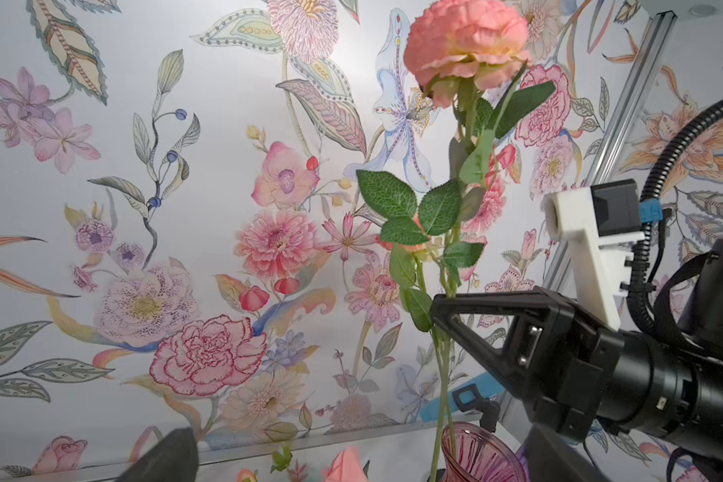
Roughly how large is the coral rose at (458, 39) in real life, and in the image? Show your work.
Physical span: about 6.1 cm
Opposite edges: (428, 8), (501, 84)
Span in the image = sqrt((501 - 428)^2 + (84 - 8)^2) = 105 px
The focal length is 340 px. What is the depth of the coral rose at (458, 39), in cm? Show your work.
Distance = focal length * physical span / span in the image = 340 * 6.1 / 105 = 19.8 cm
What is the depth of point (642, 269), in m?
0.209
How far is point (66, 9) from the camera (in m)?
0.335
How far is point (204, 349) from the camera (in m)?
0.509
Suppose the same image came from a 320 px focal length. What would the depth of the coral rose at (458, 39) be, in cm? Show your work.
Distance = focal length * physical span / span in the image = 320 * 6.1 / 105 = 18.6 cm
